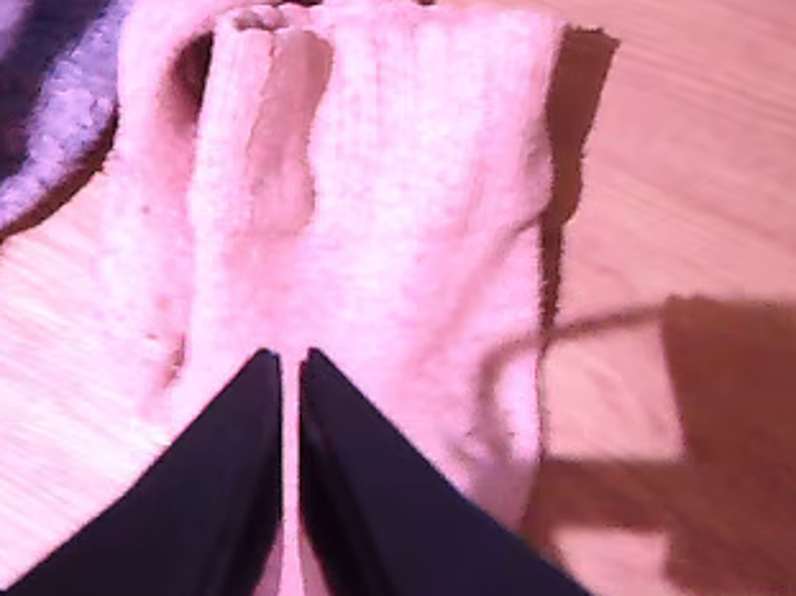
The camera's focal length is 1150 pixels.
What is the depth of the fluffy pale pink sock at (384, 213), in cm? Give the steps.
Physical size ≈ 10.2 cm
Endpoints: (116, 198), (538, 223)
Apparent size = √((538 - 116)² + (223 - 198)²) = 423 px
Depth = focal length × physical size / apparent size = 1150 × 10.2 / 423 = 27.7 cm
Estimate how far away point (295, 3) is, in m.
0.29
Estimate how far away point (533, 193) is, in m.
0.28
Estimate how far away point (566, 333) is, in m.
0.30
